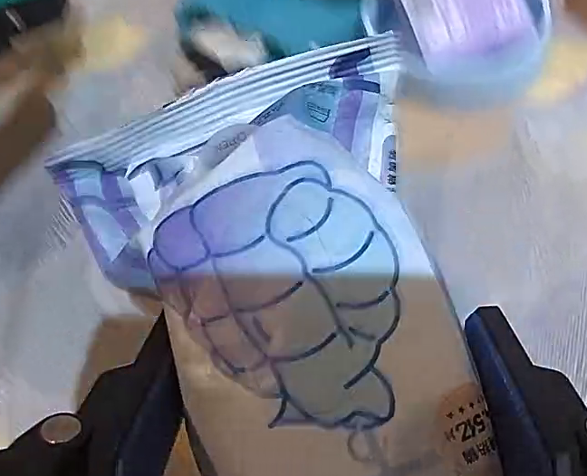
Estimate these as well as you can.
### Looking at this photo, what's the depth of the spot at pixel 224,3? Tell me briefly.
That's 0.200 m.

### Tell me how far into the scene the spot at pixel 444,408 sits, measured from the camera. Tell me briefly.
0.091 m, roughly.

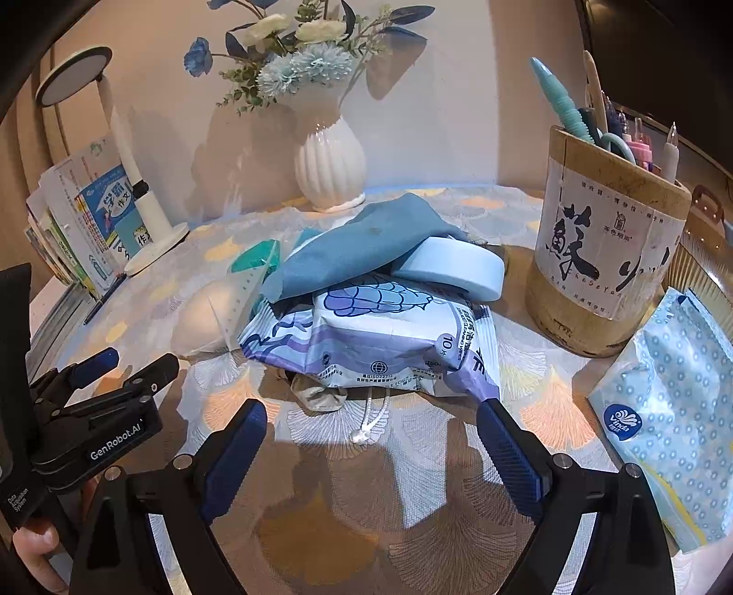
### Looking at this photo, what's the depth of the spot at pixel 268,502? Tell me briefly.
That's 0.117 m.

### Tell me how far into the scene the spot at pixel 243,207 sits, measured from the camera. Tell me briefly.
0.444 m, roughly.

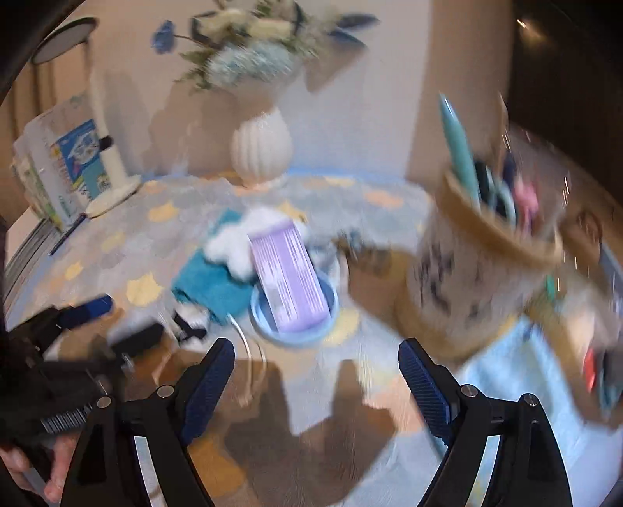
### Looking at this photo, what's the depth of the spot at pixel 349,253? Tell me briefly.
That's 0.228 m.

### Tell me how far into the scene the spot at pixel 340,295 sits, measured from the camera. Tell me briefly.
0.207 m, roughly.

